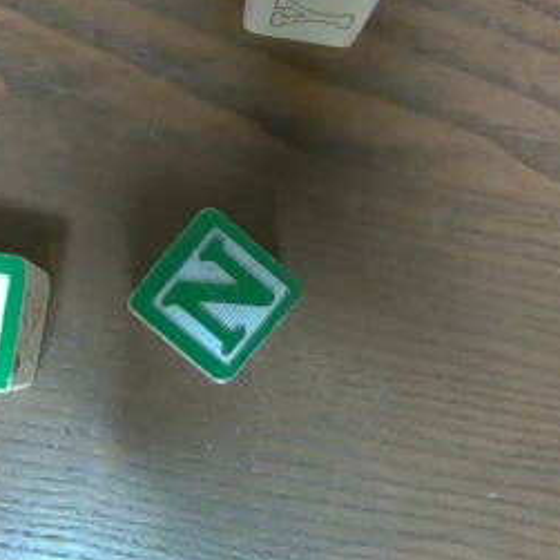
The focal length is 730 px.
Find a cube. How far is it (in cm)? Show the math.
Location: (215, 297)
Opposite edges: (172, 347), (257, 246)
Apparent size = √((257 − 172)² + (347 − 246)²) = 132 px
Real size ≈ 2.9 cm
Distance = focal length × real size ÷ apparent size = 730 × 2.9 ÷ 132 = 16.0 cm
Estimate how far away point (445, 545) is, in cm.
20.0
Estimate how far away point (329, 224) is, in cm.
19.4
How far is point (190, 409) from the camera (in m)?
0.192
